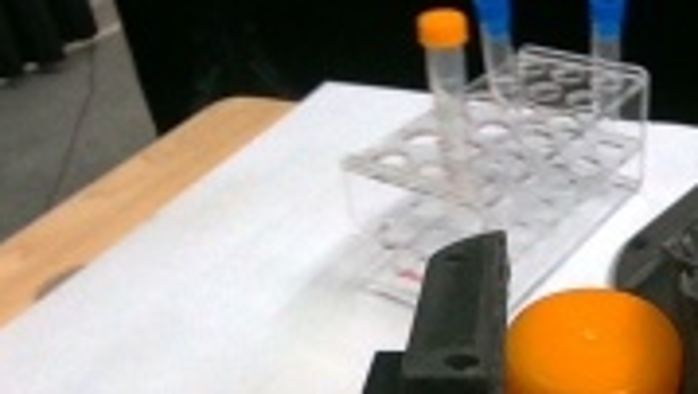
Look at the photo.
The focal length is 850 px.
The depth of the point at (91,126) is 225.4 cm.
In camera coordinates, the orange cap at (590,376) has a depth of 9.0 cm.
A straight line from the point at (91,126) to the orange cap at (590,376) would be 226.4 cm long.
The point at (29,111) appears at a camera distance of 237.8 cm.
